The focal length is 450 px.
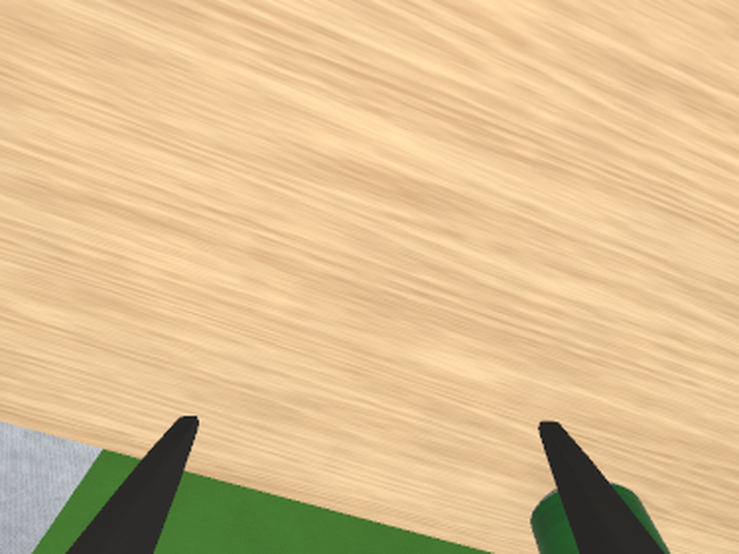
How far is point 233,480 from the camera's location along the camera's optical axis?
0.271 m

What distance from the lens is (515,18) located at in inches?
6.22

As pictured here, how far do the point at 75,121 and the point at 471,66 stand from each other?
154 mm

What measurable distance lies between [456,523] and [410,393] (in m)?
0.114

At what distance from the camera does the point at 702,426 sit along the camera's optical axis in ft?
0.799

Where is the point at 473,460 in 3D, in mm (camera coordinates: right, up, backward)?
(60, -107, -259)

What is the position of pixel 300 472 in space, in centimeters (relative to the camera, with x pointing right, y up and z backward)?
(-4.2, -11.8, -26.7)

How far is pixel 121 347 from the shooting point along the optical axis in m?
0.226

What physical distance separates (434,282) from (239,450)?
0.155 metres

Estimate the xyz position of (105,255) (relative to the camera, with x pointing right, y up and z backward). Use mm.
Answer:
(-121, 10, -202)

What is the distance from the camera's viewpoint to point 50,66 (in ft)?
0.547

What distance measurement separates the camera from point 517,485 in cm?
26.8

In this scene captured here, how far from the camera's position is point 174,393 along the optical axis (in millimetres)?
240

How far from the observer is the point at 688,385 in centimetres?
23.1

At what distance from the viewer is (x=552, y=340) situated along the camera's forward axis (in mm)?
219
